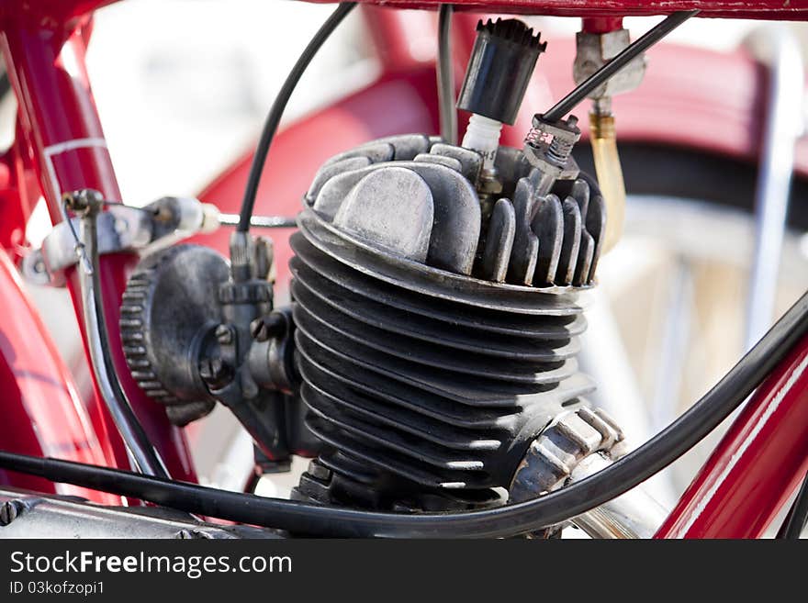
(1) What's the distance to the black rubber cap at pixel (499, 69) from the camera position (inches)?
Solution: approximately 21.2 inches
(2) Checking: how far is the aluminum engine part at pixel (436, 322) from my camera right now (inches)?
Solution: approximately 20.7 inches
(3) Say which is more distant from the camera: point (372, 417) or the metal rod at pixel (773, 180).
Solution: the metal rod at pixel (773, 180)
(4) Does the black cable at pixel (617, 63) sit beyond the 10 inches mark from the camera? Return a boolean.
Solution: true
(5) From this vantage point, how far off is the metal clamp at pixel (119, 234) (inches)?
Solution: approximately 24.6 inches
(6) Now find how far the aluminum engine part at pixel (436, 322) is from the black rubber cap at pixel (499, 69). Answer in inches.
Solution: approximately 3.3 inches
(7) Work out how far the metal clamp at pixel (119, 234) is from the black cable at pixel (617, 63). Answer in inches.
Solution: approximately 7.9 inches
